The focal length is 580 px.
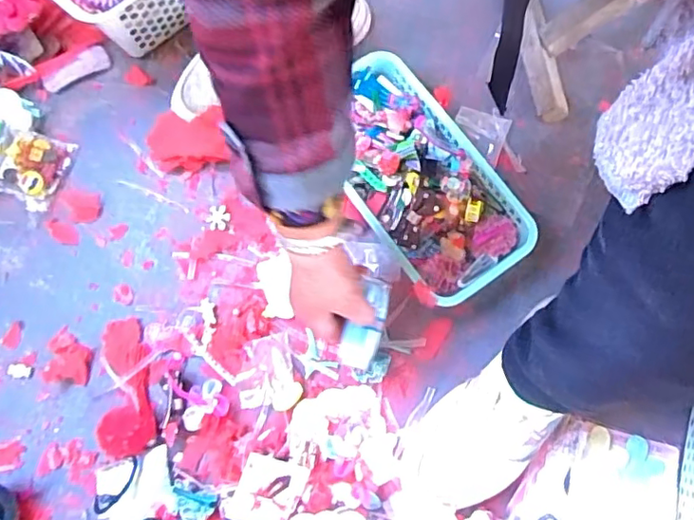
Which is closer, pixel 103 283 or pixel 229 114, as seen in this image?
pixel 229 114

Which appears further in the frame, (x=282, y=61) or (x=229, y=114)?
(x=229, y=114)

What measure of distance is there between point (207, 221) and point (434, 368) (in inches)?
11.16

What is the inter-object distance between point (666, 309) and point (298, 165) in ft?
0.829

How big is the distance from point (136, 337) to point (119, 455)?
0.114 meters

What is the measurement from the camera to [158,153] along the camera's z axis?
0.650 metres

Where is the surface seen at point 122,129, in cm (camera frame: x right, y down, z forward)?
(-24.7, -14.7, 67.4)

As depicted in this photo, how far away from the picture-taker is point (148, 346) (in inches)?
23.38

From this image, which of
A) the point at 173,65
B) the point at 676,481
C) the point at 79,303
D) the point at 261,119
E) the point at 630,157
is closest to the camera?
the point at 630,157

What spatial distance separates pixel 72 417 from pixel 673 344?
1.799 ft

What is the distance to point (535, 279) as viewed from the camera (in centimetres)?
57.2

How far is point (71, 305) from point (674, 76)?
1.950 feet

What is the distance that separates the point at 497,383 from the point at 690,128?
1.110 feet

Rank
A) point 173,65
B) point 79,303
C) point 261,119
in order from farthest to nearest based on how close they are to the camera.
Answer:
point 173,65 → point 79,303 → point 261,119

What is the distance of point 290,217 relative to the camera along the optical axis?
0.423 m

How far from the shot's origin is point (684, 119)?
17.5cm

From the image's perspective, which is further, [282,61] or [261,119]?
[261,119]

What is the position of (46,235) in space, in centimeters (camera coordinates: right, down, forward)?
(-31.3, -2.6, 64.7)

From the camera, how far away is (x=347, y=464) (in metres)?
0.514

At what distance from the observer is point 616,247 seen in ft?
0.777

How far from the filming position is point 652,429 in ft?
1.709

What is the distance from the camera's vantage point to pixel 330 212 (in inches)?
16.66

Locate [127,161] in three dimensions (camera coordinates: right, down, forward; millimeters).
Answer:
(-238, -109, 664)
